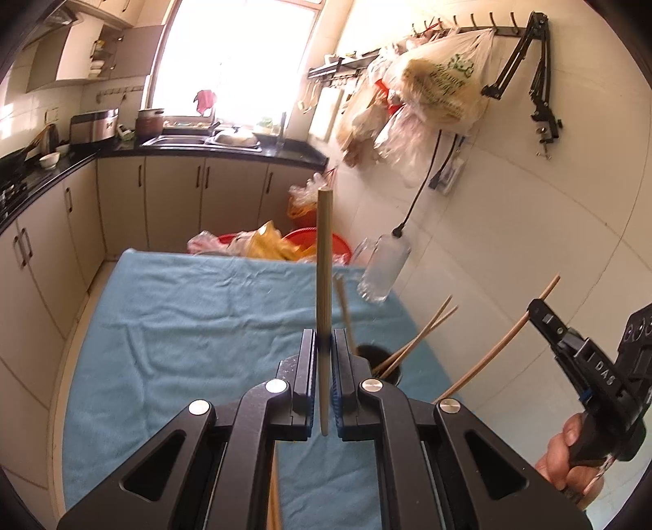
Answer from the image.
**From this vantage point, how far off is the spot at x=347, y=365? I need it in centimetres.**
Around 9.0 centimetres.

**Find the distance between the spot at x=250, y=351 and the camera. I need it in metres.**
It's about 0.394 metres away.

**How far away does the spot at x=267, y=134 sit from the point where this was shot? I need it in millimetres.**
Somewhere near 1660 millimetres.

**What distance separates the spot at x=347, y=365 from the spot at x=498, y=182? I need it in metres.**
Approximately 0.610 metres.

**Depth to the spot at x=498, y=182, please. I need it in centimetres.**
Roughly 46.6 centimetres from the viewpoint.

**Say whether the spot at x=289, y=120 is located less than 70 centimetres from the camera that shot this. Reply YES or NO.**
NO

